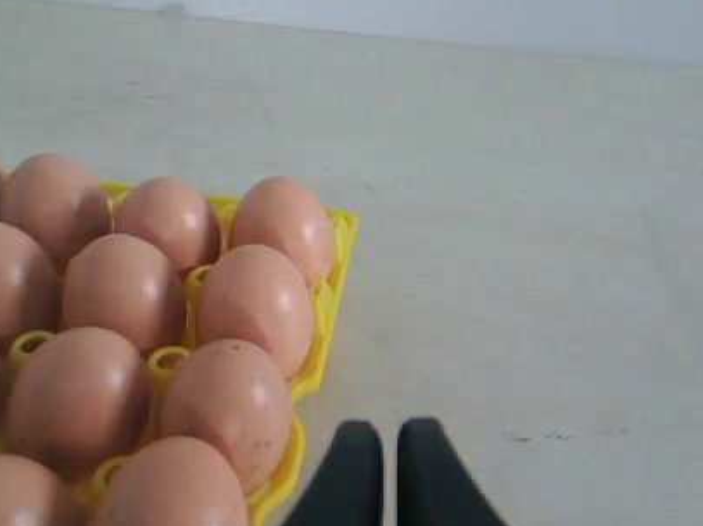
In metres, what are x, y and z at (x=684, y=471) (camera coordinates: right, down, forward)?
(0.132, 0.082, 0.332)

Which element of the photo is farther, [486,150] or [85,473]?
[486,150]

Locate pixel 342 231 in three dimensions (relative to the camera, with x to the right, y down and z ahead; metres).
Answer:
(-0.004, -0.014, 0.391)

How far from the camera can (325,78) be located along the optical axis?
59.6 cm

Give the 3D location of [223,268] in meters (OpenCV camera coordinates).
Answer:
(-0.048, 0.002, 0.327)

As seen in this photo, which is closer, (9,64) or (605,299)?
(605,299)

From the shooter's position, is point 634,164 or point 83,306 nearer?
point 83,306

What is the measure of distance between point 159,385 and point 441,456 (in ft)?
0.729

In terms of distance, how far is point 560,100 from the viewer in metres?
0.586

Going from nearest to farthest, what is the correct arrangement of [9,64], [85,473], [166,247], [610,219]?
[85,473] → [166,247] → [610,219] → [9,64]

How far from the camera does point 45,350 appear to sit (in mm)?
289

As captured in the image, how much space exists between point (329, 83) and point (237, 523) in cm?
39.5

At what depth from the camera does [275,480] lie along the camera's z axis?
0.943 ft

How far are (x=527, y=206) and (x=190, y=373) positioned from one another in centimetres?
25.5

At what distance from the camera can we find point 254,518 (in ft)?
0.903

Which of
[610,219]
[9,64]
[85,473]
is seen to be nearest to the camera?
[85,473]

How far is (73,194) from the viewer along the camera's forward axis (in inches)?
14.22

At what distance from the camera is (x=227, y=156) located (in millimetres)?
500

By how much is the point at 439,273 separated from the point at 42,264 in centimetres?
18.4

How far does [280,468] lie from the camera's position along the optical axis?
0.289 m

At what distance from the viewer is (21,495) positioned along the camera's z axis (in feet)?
0.817

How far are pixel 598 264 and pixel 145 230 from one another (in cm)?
22.9

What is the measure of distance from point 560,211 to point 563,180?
3.5 centimetres
